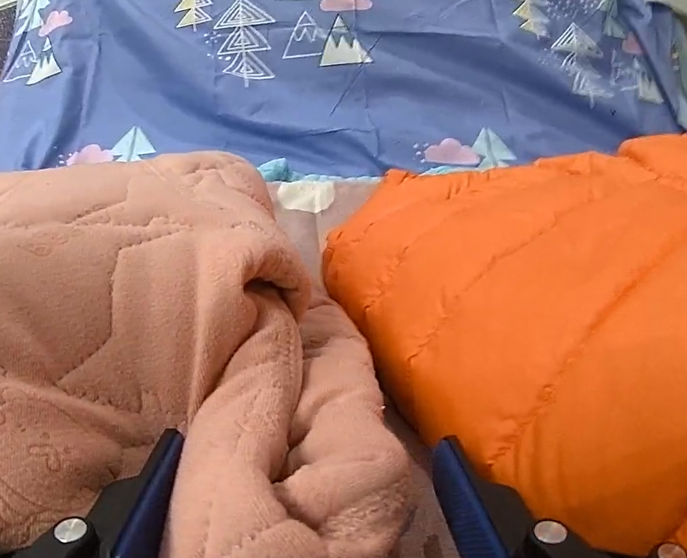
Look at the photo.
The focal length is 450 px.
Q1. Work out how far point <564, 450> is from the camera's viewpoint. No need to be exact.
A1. 10 cm

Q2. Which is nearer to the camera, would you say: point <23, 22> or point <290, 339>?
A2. point <290, 339>

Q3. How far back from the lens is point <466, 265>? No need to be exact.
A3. 17 cm

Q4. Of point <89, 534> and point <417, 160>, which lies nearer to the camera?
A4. point <89, 534>

